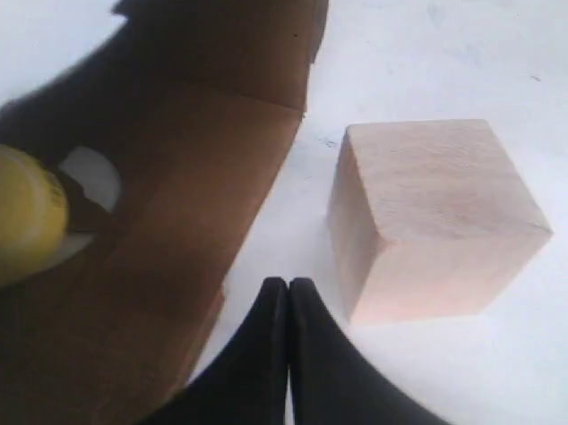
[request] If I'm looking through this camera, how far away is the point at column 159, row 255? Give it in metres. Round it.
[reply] About 0.20 m
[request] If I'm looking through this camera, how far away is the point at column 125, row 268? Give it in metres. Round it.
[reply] About 0.20 m
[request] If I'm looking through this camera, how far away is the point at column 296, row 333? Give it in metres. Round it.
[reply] About 0.09 m
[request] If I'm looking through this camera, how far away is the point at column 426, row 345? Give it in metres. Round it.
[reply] About 0.19 m
